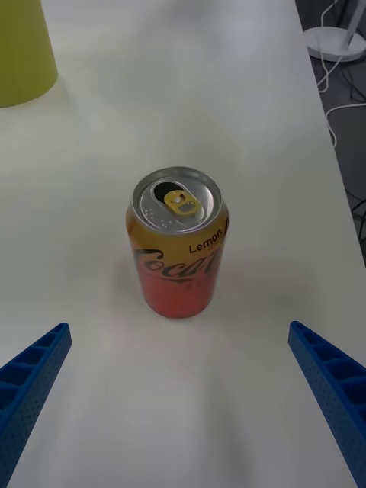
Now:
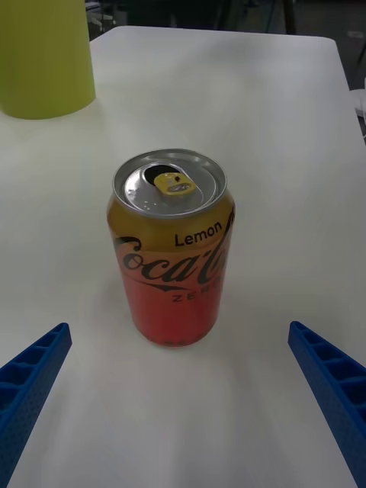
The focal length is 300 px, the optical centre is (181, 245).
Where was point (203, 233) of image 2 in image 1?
[209, 240]
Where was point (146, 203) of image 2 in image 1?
[162, 222]
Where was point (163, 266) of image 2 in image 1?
[180, 267]
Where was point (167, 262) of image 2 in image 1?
[183, 264]
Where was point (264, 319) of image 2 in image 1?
[251, 286]
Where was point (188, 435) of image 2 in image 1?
[205, 383]
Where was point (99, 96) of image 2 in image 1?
[61, 74]
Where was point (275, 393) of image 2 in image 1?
[266, 343]
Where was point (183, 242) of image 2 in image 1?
[195, 250]
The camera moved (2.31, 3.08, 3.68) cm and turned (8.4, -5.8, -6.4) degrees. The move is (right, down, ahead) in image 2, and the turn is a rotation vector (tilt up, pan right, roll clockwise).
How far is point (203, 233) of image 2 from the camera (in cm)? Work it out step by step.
Same point in image 1: (209, 240)
Lens distortion: small
With the camera's turn undone = (209, 240) rotated by (-8.4, 5.8, 6.4) degrees = (238, 289)
Parallax in y = 289 − 233 = 56 px
Pixels from centre = 289 − 245 = 44 px
Depth = (focal length × move down − pixels from centre × move ahead) ÷ parallax = (300 × 3.08 − 44 × 3.68) ÷ 56 = (924 − 161.92) ÷ 56 = 762.08 ÷ 56 = 13.6 cm
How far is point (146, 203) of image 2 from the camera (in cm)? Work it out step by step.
Same point in image 1: (162, 222)
Lens distortion: small
With the camera's turn undone = (162, 222) rotated by (-8.4, 5.8, 6.4) degrees = (193, 266)
Parallax in y = 266 − 203 = 63 px
Pixels from centre = 266 − 245 = 21 px
Depth = (focal length × move down − pixels from centre × move ahead) ÷ parallax = (300 × 3.08 − 21 × 3.68) ÷ 63 = (924 − 77.28) ÷ 63 = 846.72 ÷ 63 = 13.4 cm
